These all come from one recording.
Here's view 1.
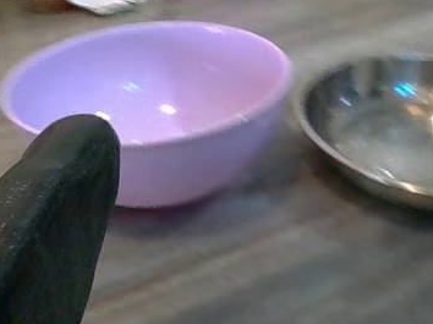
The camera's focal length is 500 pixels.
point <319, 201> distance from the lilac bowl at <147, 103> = 121 mm
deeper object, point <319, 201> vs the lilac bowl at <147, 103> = The lilac bowl at <147, 103>
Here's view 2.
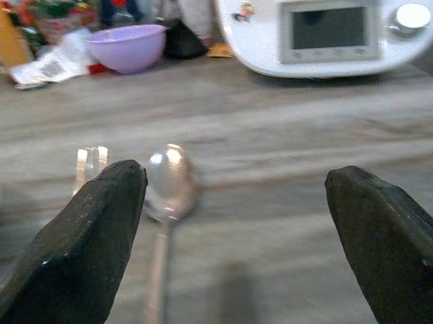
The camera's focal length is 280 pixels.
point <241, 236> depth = 177 mm
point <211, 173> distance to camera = 233 mm
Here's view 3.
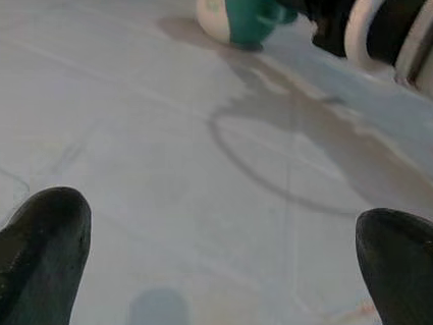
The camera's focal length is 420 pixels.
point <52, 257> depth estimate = 73 mm
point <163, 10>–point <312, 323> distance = 340 mm
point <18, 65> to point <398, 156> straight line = 246 mm
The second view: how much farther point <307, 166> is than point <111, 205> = 155 mm
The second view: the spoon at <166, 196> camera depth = 198 mm
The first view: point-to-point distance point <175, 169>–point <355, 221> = 95 mm
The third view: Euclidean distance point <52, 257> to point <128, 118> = 162 mm
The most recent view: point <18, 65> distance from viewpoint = 247 mm
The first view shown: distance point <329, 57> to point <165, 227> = 232 mm
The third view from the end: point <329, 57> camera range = 408 mm
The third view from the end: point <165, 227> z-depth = 249 mm
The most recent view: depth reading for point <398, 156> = 277 mm
